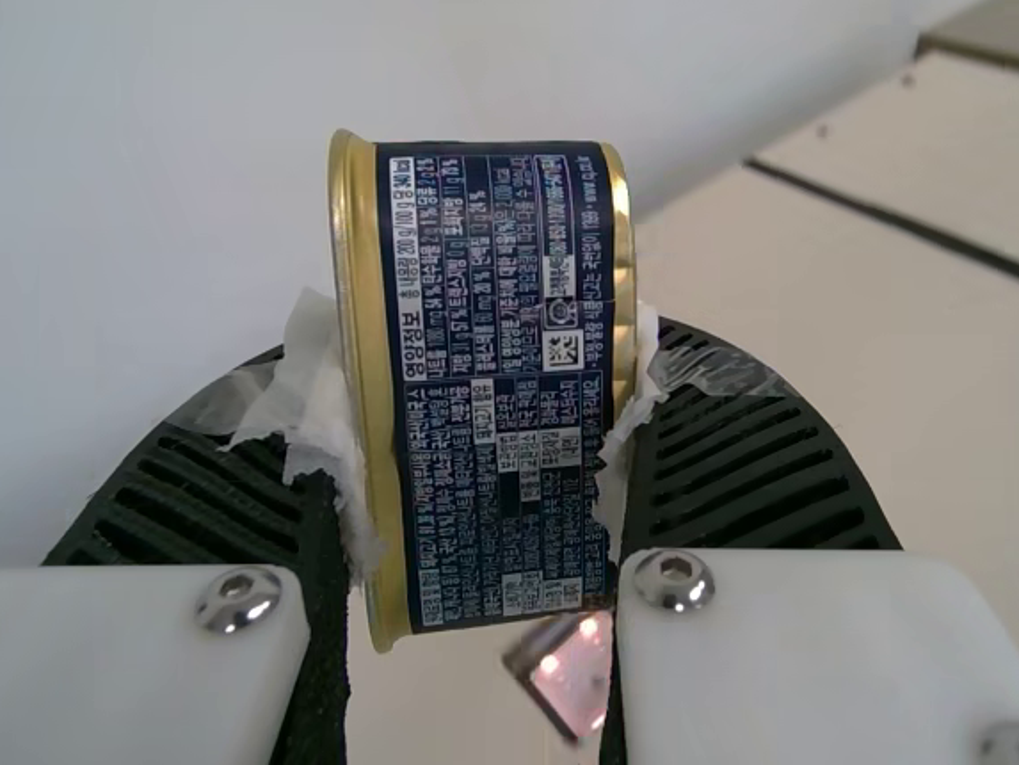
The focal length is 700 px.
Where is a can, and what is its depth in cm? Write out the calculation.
Location: (484, 258)
Opposite edges: (474, 145), (516, 618)
Span in pixels = √((516 − 474)² + (618 − 145)²) = 475 px
Real span ≈ 7.8 cm
Depth = focal length × real span / span in pixels = 700 × 7.8 / 475 = 11.5 cm
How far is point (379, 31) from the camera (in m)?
0.388
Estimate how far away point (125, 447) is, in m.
0.414
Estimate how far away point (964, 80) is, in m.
0.685
